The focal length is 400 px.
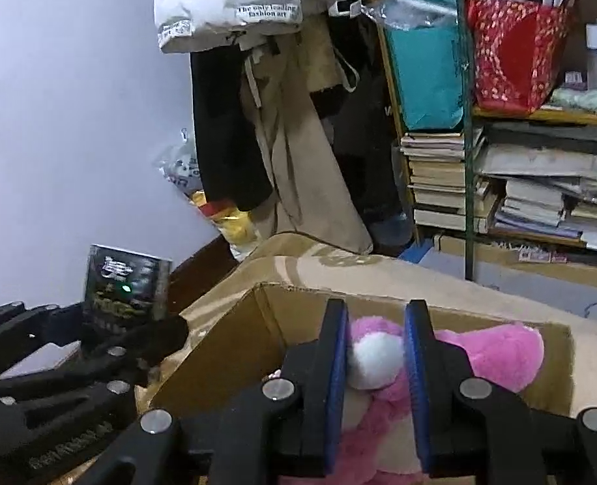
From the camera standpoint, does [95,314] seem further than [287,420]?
Yes

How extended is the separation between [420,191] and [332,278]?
0.598m

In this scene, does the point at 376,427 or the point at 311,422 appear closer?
the point at 311,422

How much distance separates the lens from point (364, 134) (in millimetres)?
1094

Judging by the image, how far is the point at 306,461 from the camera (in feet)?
0.223

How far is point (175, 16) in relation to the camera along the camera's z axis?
0.645 meters

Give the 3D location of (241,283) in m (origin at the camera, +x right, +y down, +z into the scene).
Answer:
(-0.080, 0.057, 0.555)

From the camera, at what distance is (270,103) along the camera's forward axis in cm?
96.5

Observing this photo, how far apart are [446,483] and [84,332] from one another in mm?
227

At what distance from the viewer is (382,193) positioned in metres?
1.139

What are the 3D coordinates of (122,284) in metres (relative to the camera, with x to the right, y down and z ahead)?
(-0.088, 0.022, 0.185)

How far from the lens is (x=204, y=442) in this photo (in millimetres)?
75

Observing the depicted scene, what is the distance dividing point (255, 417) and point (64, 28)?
3.890ft

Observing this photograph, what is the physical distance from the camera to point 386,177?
1.106 metres

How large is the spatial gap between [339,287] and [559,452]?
1.396ft

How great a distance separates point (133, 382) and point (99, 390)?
0.019m

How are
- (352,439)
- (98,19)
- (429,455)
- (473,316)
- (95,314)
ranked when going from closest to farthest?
(429,455)
(352,439)
(95,314)
(473,316)
(98,19)

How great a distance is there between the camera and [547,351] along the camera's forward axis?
218mm

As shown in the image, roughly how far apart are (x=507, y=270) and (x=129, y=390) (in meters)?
1.013

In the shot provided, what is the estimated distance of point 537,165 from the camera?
0.793 meters

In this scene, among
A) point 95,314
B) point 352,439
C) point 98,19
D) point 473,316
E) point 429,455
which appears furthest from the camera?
point 98,19

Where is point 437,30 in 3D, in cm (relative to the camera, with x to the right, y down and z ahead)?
(26.5, -42.4, 68.7)

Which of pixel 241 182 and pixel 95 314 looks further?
pixel 241 182
